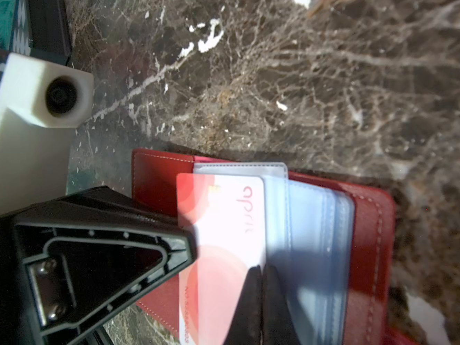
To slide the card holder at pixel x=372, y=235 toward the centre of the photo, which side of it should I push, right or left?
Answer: Right
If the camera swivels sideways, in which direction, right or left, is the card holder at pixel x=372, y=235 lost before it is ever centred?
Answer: Left
